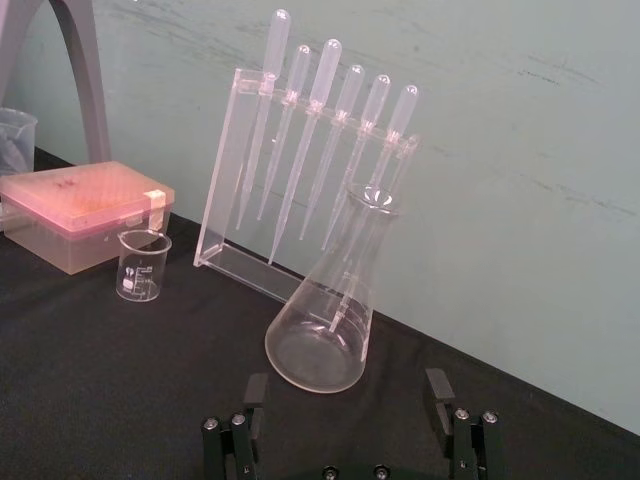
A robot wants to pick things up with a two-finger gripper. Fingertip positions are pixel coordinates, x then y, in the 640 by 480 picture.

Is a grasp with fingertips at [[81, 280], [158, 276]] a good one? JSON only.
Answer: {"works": false, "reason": "finger_hits_object"}

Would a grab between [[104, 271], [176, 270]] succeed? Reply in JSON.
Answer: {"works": true}

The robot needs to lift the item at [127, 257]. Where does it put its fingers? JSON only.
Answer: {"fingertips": [[100, 266], [179, 273]]}

